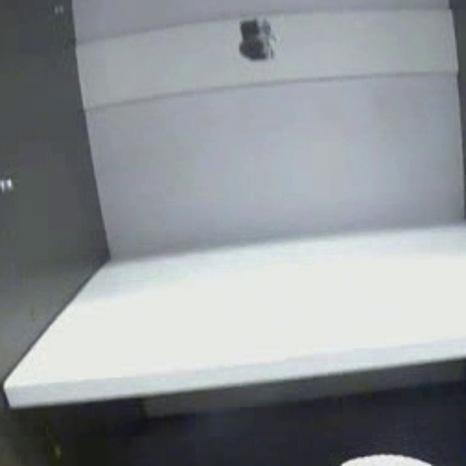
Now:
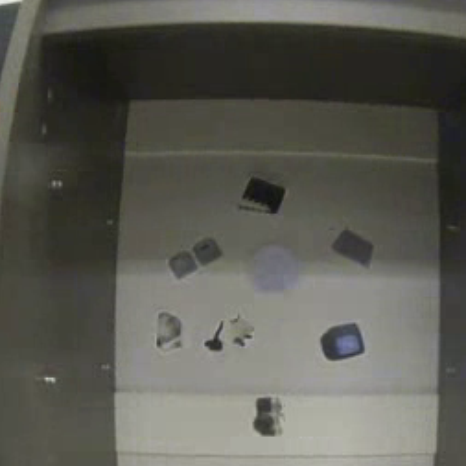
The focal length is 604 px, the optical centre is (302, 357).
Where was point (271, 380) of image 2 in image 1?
[255, 4]
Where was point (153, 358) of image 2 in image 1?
[116, 2]
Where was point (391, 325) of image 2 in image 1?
out of view
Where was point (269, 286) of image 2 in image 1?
out of view
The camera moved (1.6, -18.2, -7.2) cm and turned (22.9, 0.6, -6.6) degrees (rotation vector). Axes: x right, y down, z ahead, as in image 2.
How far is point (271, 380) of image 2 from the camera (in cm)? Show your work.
Match in image 1: (255, 4)
Lens distortion: too large to triangulate
Depth by eye ≈ 63.0 cm
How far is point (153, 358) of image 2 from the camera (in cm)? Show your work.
Match in image 1: (116, 2)
Lens distortion: too large to triangulate
Depth by eye ≈ 62.4 cm
